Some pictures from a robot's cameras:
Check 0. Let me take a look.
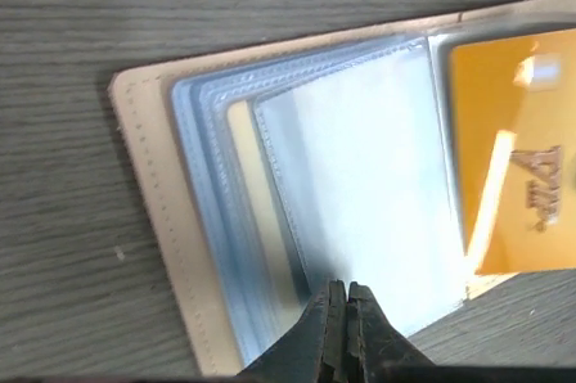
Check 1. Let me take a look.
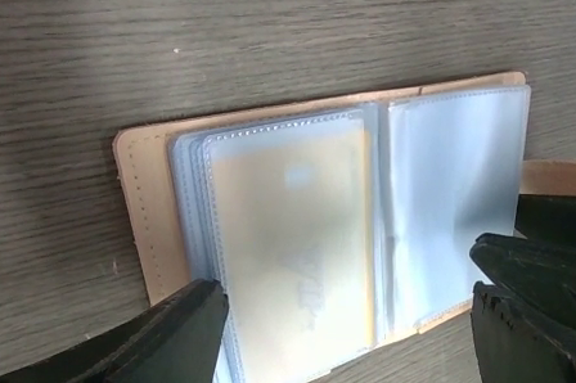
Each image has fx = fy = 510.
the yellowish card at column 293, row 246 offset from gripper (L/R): Left: 1.7 cm.
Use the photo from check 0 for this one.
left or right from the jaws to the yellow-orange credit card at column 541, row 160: Right.
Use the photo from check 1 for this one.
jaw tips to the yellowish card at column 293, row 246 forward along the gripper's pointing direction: 2.2 cm.
